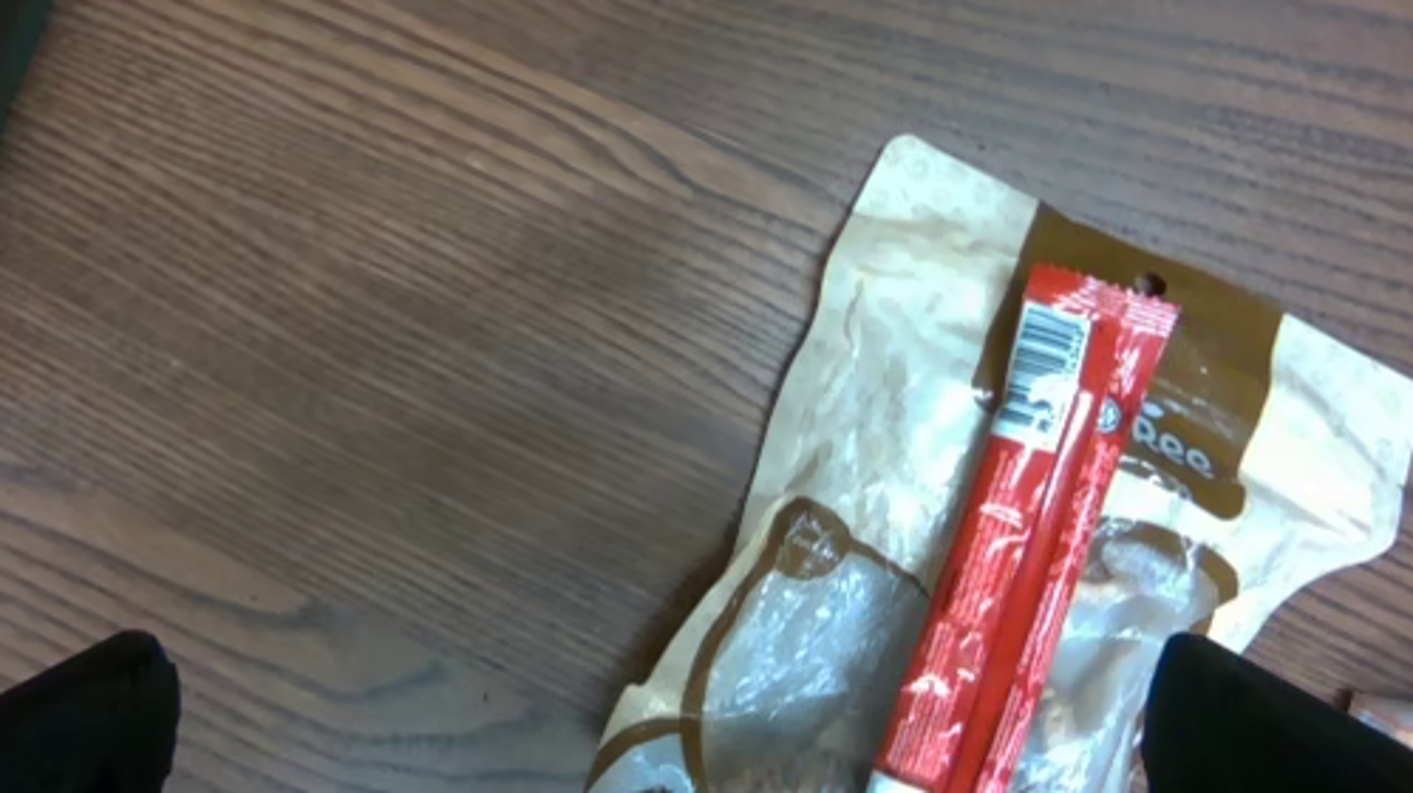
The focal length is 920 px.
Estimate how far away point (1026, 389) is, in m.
0.215
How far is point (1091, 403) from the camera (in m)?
0.212
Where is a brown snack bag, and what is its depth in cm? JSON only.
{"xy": [1253, 502], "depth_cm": 22.4}
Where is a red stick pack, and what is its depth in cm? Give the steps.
Location: (1094, 329)
Endpoints: (927, 790), (1107, 283)
Apparent size = sqrt((1107 - 927)^2 + (790 - 283)^2) = 538 px
Physical size ≈ 12.5 cm
Distance = focal length * physical size / apparent size = 920 * 12.5 / 538 = 21.4 cm
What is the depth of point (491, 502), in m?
0.260
